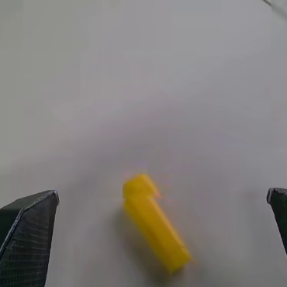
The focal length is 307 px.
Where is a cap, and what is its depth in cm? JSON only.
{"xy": [156, 224], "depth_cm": 10.8}
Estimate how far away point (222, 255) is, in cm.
10.6
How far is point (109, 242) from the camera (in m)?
0.108
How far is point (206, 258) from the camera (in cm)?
10.6
